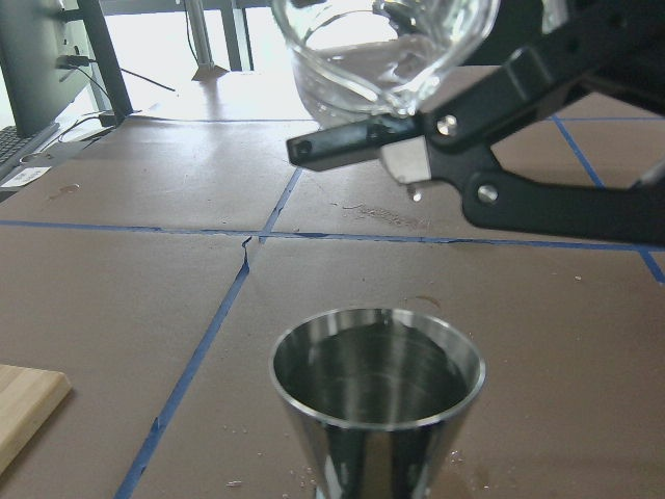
| d(the spot at (566,342), the spot at (208,139)) (centimeters) | 66.4 |
| dist the spot at (469,164) to the spot at (635,127) (centimeters) | 80.3 |
| camera depth of the spot at (635,127) (centimeters) | 76.6 |
